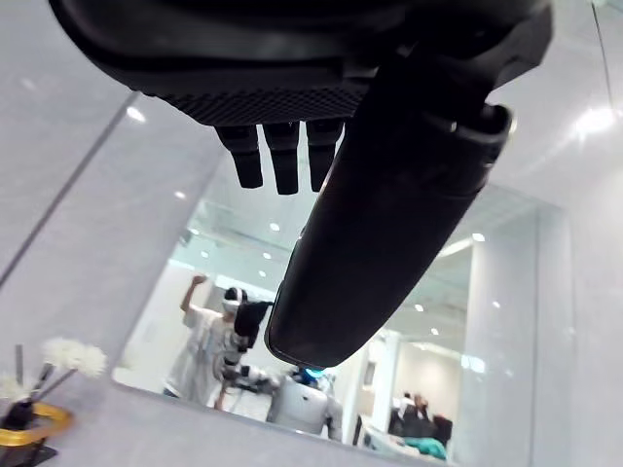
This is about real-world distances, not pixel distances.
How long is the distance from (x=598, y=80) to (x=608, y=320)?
2.417 ft

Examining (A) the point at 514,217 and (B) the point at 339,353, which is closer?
(B) the point at 339,353

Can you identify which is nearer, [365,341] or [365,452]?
[365,341]

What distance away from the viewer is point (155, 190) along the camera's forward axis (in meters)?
0.605

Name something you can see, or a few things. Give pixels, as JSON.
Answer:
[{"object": "mirror", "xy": [331, 373]}]

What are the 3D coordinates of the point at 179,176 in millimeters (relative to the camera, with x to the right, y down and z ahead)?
(-307, -145, 626)

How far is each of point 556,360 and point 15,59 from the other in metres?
1.316

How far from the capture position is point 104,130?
0.614m

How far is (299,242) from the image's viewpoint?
67mm

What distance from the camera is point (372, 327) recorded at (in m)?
0.073

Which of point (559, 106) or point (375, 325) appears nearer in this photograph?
point (375, 325)

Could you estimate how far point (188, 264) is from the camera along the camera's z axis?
58.0 centimetres

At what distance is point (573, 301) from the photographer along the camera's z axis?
67.4 cm

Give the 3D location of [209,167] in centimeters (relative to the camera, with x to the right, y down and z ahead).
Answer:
(-25.2, -16.9, 64.7)

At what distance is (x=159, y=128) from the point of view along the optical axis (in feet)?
2.113

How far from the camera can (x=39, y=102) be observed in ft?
1.948

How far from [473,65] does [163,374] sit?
610 millimetres

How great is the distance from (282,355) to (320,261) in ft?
0.113
